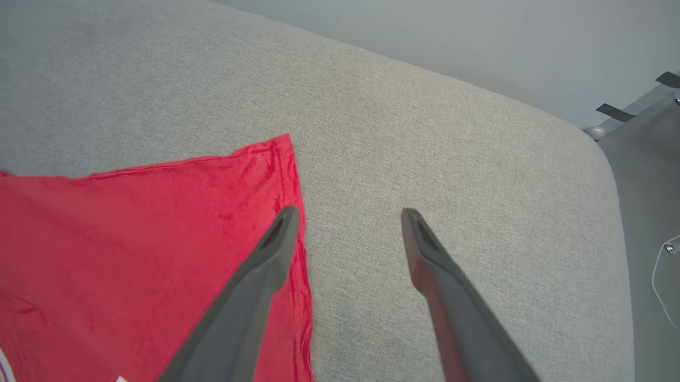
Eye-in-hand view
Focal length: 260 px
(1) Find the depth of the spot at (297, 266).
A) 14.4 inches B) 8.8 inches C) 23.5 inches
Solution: B)
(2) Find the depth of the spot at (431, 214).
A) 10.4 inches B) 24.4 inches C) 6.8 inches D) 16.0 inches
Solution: A)
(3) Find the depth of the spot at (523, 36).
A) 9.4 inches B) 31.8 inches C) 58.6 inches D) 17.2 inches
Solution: D)
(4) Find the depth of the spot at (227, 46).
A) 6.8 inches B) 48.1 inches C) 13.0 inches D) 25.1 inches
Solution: C)
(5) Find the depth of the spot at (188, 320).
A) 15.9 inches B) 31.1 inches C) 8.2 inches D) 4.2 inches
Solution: C)
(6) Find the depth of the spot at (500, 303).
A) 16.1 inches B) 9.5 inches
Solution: B)
